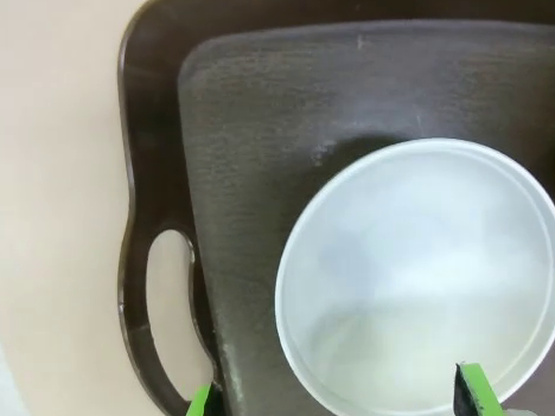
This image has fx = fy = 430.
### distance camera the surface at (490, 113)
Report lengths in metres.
The range from the camera to the surface at (490, 113) is 0.193 metres.

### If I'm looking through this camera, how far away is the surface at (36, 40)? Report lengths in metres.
The picture puts the surface at (36, 40) at a depth of 0.175 metres.

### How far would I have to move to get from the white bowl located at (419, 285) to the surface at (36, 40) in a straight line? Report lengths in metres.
A string stretched from the white bowl located at (419, 285) to the surface at (36, 40) would measure 0.222 metres.

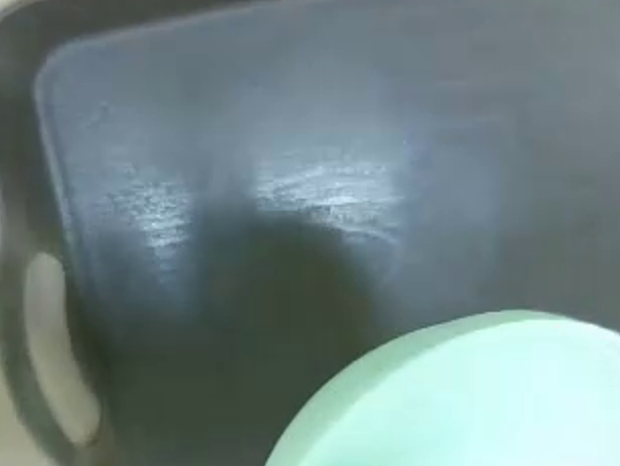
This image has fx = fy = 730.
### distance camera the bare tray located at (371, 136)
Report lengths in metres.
The range from the camera to the bare tray located at (371, 136) is 0.323 metres.

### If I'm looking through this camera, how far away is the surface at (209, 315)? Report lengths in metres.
The picture puts the surface at (209, 315) at a depth of 0.313 metres.

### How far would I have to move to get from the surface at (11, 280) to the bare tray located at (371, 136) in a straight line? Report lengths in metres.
A string stretched from the surface at (11, 280) to the bare tray located at (371, 136) would measure 0.168 metres.

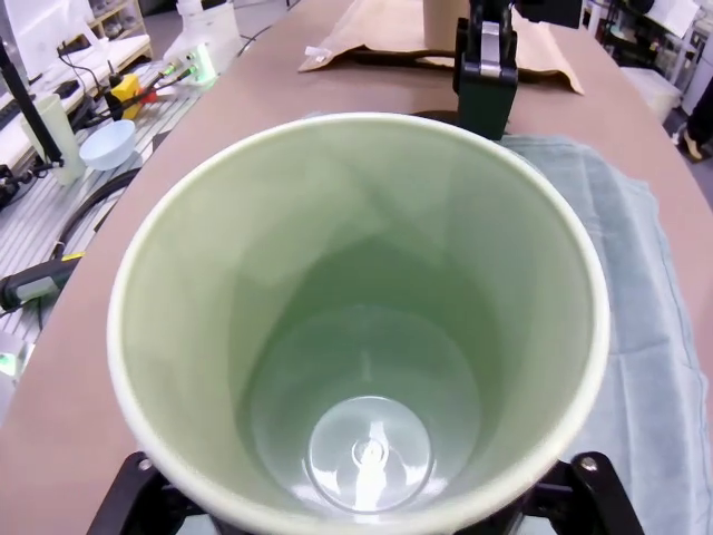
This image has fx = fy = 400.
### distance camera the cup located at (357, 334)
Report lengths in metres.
The range from the camera to the cup located at (357, 334) is 0.159 metres.

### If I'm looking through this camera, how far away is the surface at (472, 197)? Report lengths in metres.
The picture puts the surface at (472, 197) at a depth of 0.112 metres.

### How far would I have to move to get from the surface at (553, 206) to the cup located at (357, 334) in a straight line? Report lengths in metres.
A string stretched from the surface at (553, 206) to the cup located at (357, 334) would measure 0.093 metres.

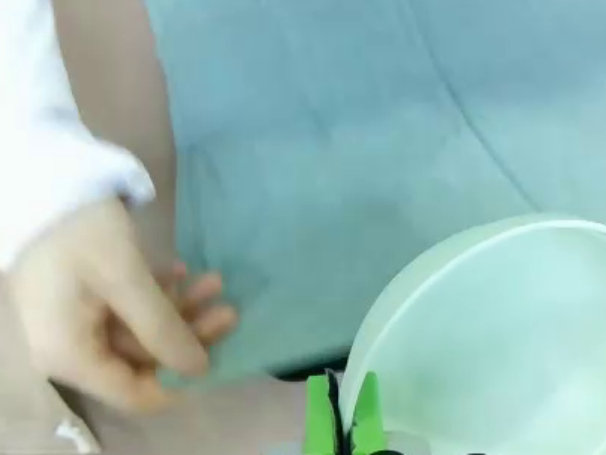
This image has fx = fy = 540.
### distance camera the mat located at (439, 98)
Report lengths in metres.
The range from the camera to the mat located at (439, 98) is 0.407 metres.

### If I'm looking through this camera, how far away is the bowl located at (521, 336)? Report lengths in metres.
The picture puts the bowl located at (521, 336) at a depth of 0.166 metres.

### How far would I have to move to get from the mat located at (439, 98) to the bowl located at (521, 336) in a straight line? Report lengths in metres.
A string stretched from the mat located at (439, 98) to the bowl located at (521, 336) would measure 0.280 metres.

